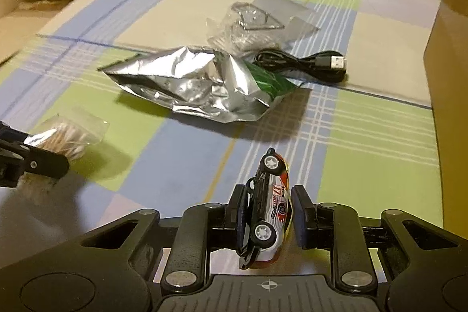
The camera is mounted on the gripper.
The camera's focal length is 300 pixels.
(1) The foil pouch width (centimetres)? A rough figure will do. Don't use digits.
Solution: Six centimetres
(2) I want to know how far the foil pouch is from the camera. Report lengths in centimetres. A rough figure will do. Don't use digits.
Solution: Twenty-five centimetres
